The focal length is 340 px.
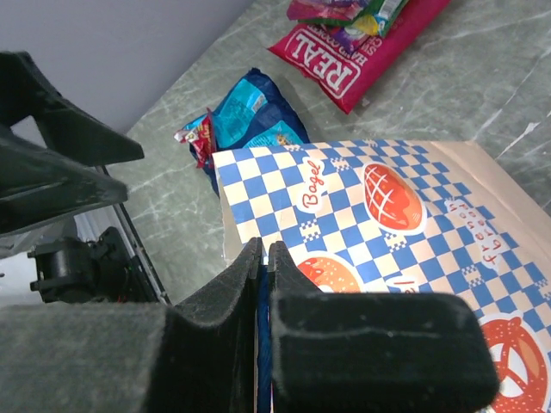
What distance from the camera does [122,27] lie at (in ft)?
1.864

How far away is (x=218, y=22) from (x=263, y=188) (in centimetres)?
56.4

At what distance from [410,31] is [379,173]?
303 mm

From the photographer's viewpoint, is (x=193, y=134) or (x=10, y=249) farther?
(x=10, y=249)

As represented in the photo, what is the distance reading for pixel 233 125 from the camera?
0.538m

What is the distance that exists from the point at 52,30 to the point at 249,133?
0.348 m

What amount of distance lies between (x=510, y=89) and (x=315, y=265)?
1.266 feet

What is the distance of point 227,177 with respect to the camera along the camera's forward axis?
0.219m

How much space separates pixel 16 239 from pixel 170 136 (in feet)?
1.430

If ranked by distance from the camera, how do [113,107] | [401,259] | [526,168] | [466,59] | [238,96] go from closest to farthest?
[401,259] → [526,168] → [466,59] → [238,96] → [113,107]

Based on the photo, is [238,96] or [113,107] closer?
[238,96]

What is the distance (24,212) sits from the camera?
211mm

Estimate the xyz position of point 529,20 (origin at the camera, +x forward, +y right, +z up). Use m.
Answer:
(0.430, 0.318, 0.236)

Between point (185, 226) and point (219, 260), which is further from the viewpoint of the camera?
point (185, 226)

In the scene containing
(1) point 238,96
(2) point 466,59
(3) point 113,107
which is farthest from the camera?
(3) point 113,107

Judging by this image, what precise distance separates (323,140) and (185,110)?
0.288 meters

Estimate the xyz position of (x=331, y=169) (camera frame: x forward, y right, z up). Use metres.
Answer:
(0.245, 0.035, 0.025)

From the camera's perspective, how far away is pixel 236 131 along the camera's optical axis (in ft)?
1.724

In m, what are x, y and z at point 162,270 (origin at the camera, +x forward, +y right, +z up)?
(0.566, -0.201, -0.112)

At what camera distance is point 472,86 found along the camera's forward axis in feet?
1.440

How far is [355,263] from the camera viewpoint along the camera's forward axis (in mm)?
217

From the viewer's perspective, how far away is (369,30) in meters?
0.435

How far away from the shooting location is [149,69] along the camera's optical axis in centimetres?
64.8
